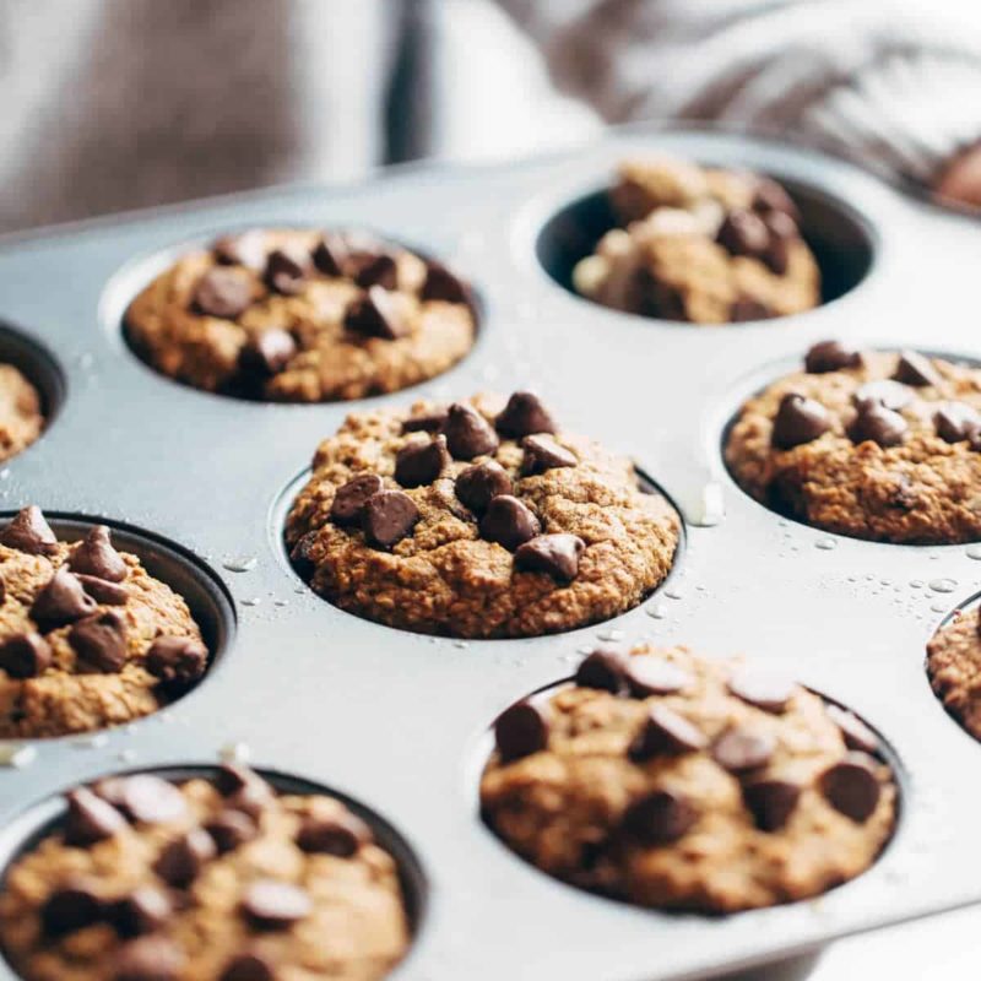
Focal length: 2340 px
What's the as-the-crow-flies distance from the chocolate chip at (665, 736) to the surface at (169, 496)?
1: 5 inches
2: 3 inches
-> 1
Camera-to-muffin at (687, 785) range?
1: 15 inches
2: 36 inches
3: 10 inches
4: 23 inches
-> 1
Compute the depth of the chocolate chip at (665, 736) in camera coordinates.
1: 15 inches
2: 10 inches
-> 1
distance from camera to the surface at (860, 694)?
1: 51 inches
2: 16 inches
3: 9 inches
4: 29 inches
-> 2
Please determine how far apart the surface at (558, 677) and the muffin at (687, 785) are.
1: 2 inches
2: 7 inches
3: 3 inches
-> 1
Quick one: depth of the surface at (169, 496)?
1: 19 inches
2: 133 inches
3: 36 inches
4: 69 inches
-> 1
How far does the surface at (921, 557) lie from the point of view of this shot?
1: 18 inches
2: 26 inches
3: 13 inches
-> 1
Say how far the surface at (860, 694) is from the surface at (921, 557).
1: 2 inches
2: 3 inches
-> 1
